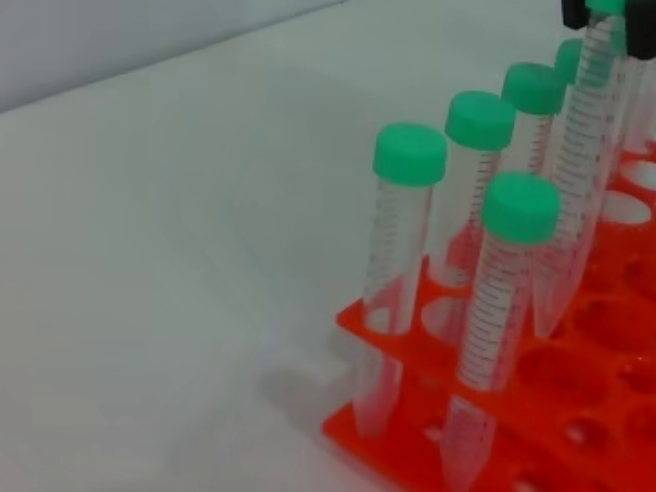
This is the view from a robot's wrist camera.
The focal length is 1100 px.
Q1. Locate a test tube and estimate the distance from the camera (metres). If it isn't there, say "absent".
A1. (x=586, y=158), 0.360 m

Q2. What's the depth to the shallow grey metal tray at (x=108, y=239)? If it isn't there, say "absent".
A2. absent

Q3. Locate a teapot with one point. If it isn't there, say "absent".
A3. absent

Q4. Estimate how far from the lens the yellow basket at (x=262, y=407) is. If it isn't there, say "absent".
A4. absent

